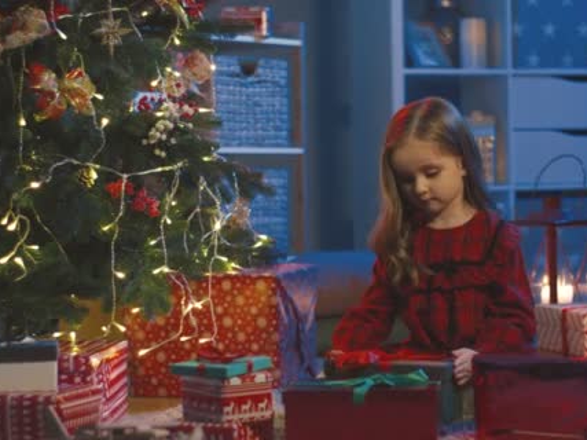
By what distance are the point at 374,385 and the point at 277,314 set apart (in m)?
0.87

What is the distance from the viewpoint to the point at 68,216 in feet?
9.20

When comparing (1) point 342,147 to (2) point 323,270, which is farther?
(1) point 342,147

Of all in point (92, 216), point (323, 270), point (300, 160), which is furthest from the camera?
point (300, 160)

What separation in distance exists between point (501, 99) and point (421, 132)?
5.58ft

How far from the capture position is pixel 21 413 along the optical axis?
2.40 metres

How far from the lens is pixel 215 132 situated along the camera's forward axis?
13.4 ft

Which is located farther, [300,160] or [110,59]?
[300,160]

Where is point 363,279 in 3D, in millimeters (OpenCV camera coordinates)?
(210, 179, 3737)

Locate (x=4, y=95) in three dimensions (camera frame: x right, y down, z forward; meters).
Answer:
(-0.67, -0.29, 2.93)

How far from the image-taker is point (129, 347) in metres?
3.16

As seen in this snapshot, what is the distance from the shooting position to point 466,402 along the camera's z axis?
2.57m

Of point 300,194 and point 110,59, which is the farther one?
point 300,194

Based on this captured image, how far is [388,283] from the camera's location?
2.74 metres

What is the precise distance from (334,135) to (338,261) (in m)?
1.12

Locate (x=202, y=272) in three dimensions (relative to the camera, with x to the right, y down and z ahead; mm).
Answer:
(-222, 130, 3072)

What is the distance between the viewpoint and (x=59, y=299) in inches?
113

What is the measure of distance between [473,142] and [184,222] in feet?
2.46

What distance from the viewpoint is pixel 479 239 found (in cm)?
265

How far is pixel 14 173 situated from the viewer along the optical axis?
2812 millimetres

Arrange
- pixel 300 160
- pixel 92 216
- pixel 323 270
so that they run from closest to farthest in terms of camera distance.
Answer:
pixel 92 216 < pixel 323 270 < pixel 300 160

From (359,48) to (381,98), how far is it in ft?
1.02

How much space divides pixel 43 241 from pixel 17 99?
1.12ft
